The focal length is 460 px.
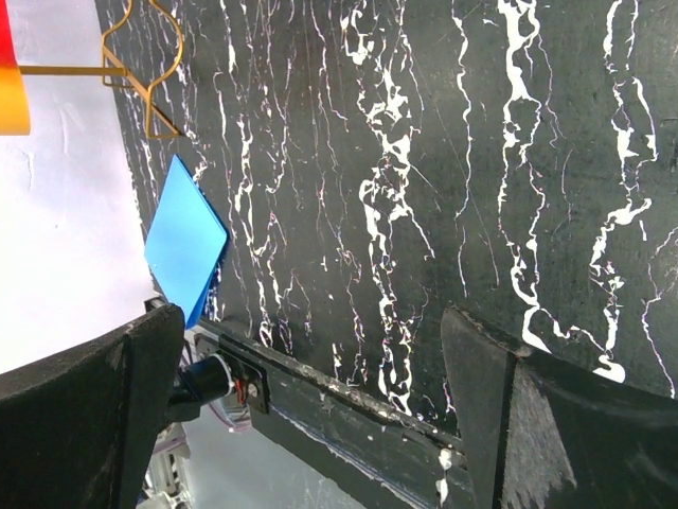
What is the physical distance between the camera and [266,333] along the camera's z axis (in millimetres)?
581

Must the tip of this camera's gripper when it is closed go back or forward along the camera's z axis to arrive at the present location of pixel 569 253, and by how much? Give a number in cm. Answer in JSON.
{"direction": "forward", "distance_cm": 13.4}

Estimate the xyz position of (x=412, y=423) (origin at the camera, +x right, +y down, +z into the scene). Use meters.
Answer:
(0.069, 0.160, 0.434)

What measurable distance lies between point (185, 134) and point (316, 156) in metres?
0.264

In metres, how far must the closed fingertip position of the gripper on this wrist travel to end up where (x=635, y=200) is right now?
0.205

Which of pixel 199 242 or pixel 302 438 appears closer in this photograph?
pixel 302 438

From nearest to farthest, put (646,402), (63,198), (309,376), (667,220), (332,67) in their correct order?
(646,402) < (667,220) < (332,67) < (309,376) < (63,198)

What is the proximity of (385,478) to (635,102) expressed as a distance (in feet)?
1.327

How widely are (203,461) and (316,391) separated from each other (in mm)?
486

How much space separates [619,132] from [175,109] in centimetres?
54.1

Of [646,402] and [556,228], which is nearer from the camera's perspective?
[646,402]

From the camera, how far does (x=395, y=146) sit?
0.362 metres

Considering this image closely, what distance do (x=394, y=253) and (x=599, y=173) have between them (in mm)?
170

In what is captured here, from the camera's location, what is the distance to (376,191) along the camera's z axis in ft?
1.274

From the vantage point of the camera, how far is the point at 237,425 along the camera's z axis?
0.712m

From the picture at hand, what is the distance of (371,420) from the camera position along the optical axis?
471 millimetres

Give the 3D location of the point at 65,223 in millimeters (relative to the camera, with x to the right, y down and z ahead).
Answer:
(-466, -53, 770)

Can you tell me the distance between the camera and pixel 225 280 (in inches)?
24.87

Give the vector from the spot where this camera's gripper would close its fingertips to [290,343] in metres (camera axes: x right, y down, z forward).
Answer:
(-0.048, 0.086, 0.395)

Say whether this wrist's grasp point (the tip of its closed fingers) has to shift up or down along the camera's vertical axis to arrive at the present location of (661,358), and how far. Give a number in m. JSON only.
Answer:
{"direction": "down", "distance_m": 0.040}

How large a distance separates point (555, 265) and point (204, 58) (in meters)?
0.448

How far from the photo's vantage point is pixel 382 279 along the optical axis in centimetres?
40.7

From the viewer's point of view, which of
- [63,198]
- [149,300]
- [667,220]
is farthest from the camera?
[149,300]

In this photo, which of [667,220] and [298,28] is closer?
[667,220]

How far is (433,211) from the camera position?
35.0cm

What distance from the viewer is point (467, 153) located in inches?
12.50

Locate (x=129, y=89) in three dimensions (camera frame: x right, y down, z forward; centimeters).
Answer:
(-33.0, -25.9, 71.7)
